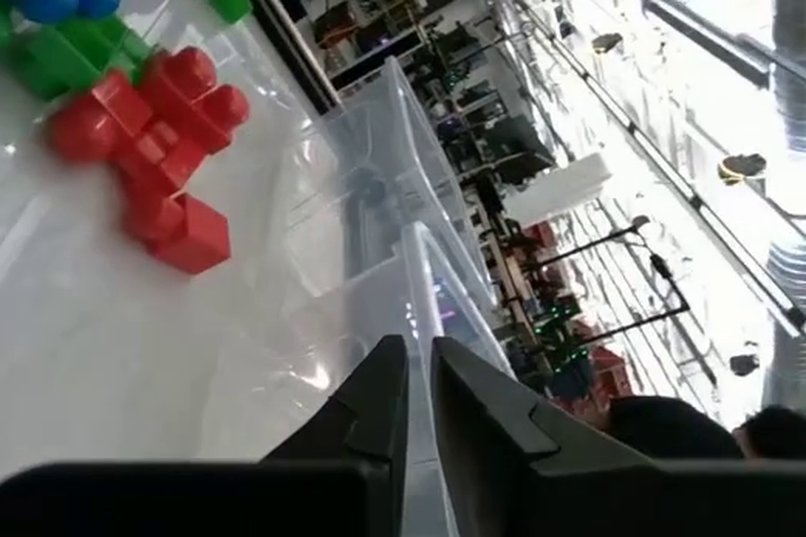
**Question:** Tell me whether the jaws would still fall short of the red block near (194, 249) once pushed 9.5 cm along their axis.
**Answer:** Yes.

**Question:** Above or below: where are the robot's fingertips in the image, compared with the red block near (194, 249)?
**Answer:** Below.

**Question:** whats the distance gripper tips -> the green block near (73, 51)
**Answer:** ~247 mm.

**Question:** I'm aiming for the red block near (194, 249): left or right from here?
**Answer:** Left.

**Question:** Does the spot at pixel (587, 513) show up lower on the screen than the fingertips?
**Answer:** Yes.

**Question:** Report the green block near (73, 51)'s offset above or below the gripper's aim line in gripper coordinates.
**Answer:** 75 mm up.

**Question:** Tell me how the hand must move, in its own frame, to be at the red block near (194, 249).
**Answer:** 111 mm left, 34 mm down, 193 mm forward.

